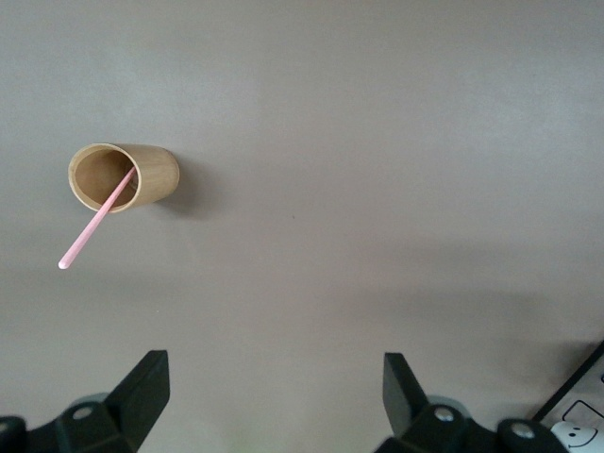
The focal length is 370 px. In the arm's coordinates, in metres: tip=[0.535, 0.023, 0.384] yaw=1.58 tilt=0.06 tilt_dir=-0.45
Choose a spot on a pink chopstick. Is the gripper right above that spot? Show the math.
Pink chopstick: at (68, 259)
Spot straight below the gripper: (301, 224)
Offset right in the image: about -0.221 m
Offset up in the image: about -0.001 m
Image right, in the arm's axes = (cos(yaw), sin(yaw)) = (cos(1.58), sin(1.58)) = (-0.009, 1.000)
Image up, in the arm's axes = (-sin(yaw), cos(yaw)) = (-1.000, -0.009)
Move = offset right * image right + offset up * image up = -0.221 * (-0.009, 1.000) + (-0.001) * (-1.000, -0.009) = (0.003, -0.221) m
Goal = tip + move = (0.535, 0.023) + (0.003, -0.221) = (0.538, -0.198) m
Length of the move = sqrt(0.003^2 + (-0.221)^2) = 0.221 m
Lined up (within 0.02 m)? 0.221 >= 0.02, so no
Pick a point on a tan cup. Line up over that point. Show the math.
Tan cup: at (99, 165)
Spot straight below the gripper: (301, 224)
Offset right in the image: about -0.249 m
Offset up in the image: about 0.089 m
Image right, in the arm's axes = (cos(yaw), sin(yaw)) = (cos(1.58), sin(1.58)) = (-0.009, 1.000)
Image up, in the arm's axes = (-sin(yaw), cos(yaw)) = (-1.000, -0.009)
Move = offset right * image right + offset up * image up = -0.249 * (-0.009, 1.000) + 0.089 * (-1.000, -0.009) = (-0.087, -0.250) m
Goal = tip + move = (0.535, 0.023) + (-0.087, -0.250) = (0.448, -0.227) m
Length of the move = sqrt((-0.087)^2 + (-0.250)^2) = 0.265 m
Lined up before the move (within 0.02 m)? 0.265 >= 0.02, so no
